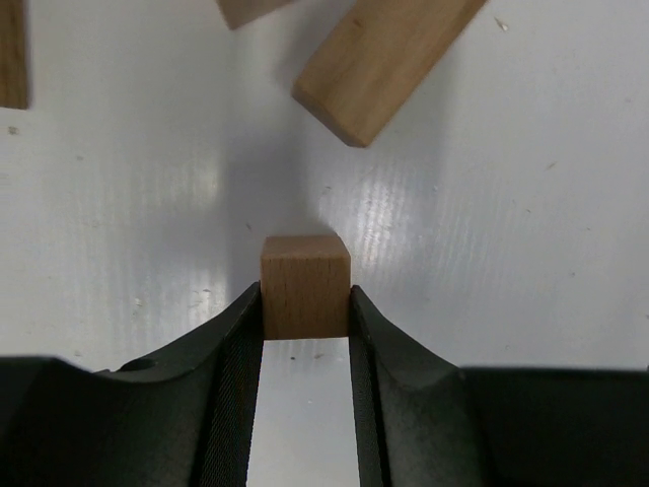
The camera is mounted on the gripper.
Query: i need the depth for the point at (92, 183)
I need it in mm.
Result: approximately 145mm
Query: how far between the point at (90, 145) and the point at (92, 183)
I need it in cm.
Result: approximately 1.3cm
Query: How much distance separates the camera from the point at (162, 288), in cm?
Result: approximately 15.8cm
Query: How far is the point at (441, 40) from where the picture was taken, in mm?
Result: approximately 117mm
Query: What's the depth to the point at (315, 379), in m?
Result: approximately 0.175m
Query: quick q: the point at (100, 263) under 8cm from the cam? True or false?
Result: false
